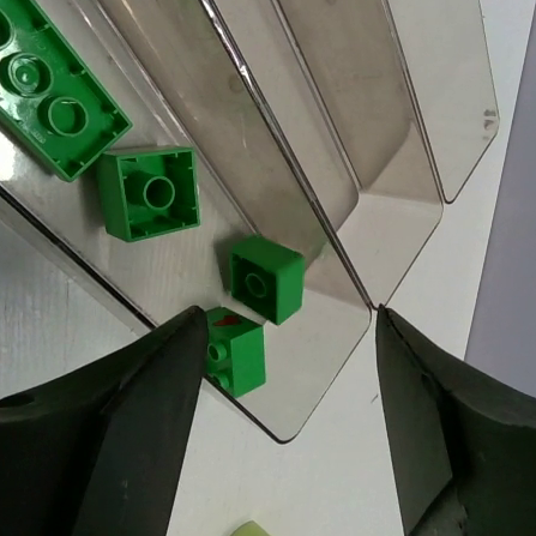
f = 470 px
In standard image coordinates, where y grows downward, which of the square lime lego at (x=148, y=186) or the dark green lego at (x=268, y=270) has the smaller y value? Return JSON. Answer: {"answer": "the square lime lego"}
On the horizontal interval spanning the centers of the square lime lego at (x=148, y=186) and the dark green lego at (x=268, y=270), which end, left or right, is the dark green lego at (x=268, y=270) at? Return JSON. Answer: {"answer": "right"}
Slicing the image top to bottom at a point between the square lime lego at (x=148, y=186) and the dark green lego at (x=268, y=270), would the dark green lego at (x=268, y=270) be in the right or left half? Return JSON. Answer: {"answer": "right"}
